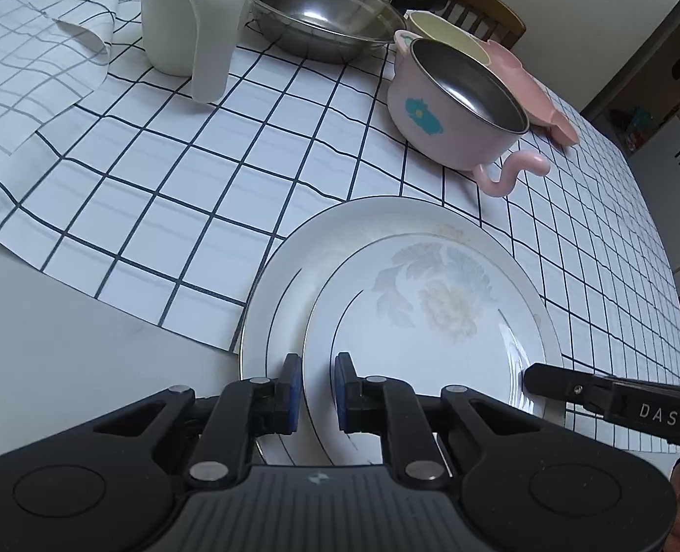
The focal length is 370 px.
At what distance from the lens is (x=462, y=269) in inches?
8.54

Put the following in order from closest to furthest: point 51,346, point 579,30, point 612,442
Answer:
point 51,346 → point 612,442 → point 579,30

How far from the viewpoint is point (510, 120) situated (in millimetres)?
299

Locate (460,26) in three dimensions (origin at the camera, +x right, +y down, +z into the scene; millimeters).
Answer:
(447, -886, 1043)

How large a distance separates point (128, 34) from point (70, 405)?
0.330 m

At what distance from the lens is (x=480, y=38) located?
106.5 centimetres

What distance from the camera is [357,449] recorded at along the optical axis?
155 mm

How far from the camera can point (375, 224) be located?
200mm

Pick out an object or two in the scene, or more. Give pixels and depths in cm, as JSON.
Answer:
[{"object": "wooden chair", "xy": [478, 6], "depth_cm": 94.1}, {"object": "white jug", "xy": [188, 12], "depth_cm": 18.3}, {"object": "steel bowl", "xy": [326, 15], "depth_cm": 36.1}, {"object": "larger white plate", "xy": [282, 282], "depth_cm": 17.1}, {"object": "handle", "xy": [512, 172], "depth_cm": 25.7}, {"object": "checked tablecloth", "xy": [184, 154], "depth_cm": 21.8}]

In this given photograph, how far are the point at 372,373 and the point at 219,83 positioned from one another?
0.691 feet

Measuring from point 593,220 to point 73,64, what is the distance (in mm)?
604

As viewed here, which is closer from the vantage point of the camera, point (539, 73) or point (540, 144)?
point (540, 144)

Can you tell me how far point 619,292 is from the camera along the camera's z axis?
362mm

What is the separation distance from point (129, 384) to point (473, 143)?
11.00 inches

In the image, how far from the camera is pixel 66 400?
13.3cm

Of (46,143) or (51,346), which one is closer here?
(51,346)

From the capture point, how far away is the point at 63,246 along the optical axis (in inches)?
6.37

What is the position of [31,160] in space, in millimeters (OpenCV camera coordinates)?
(-191, -73, 160)
